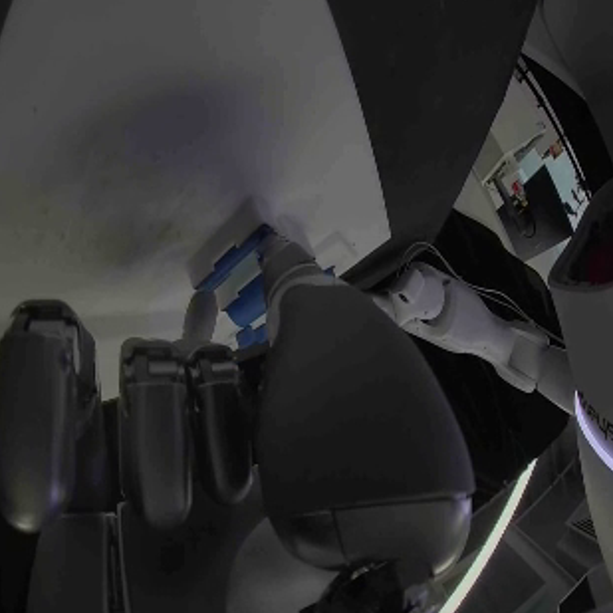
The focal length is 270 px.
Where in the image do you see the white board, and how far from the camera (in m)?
(179,98), 0.067 m

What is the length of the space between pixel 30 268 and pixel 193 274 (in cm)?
9.5

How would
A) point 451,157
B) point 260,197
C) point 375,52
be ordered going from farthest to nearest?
point 451,157 → point 260,197 → point 375,52

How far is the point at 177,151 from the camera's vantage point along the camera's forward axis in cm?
8.2

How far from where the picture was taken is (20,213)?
0.174ft

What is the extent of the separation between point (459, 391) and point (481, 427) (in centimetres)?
21.9

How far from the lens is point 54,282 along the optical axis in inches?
3.30

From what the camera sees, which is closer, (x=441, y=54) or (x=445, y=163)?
(x=441, y=54)

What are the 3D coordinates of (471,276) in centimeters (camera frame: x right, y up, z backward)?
(85.4, 12.1, -126.3)

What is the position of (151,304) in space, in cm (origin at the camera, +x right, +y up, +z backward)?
(-9.7, 0.1, -15.0)

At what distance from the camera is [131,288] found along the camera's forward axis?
0.411ft

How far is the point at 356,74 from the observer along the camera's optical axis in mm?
99

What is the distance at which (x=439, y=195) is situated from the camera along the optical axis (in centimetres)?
34.1

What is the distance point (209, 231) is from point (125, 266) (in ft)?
0.15

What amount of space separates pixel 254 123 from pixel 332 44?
3.9 centimetres

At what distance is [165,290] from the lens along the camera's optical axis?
0.488 ft

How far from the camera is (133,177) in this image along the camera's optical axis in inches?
3.07

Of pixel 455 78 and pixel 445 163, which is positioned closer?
pixel 455 78
